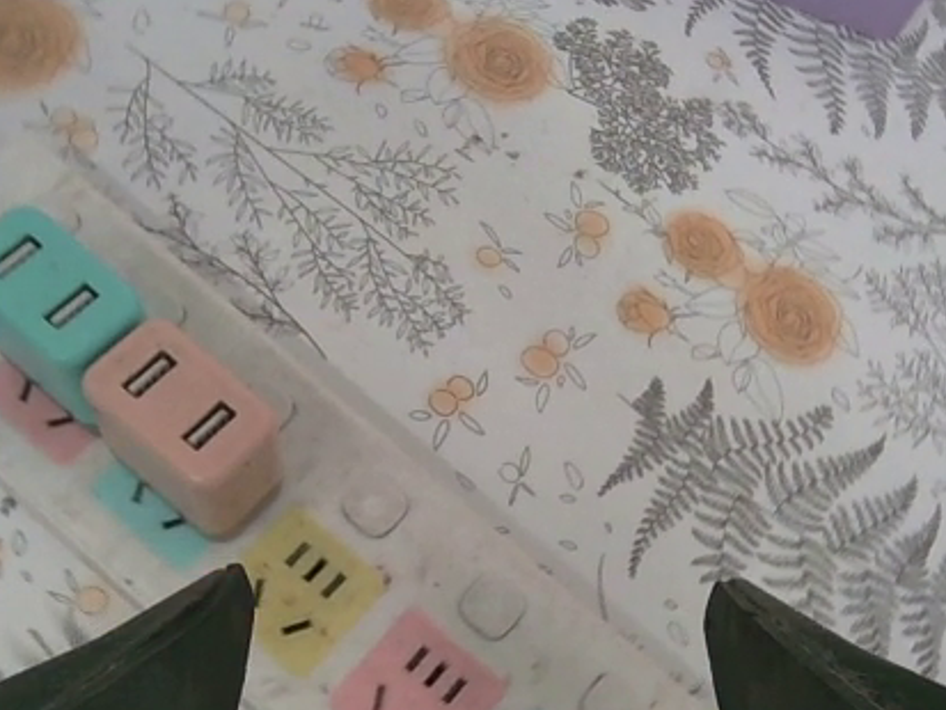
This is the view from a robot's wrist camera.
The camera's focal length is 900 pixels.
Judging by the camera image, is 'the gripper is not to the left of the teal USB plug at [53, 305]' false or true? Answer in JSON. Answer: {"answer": "true"}
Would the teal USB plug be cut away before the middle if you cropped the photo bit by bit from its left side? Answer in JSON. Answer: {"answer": "yes"}
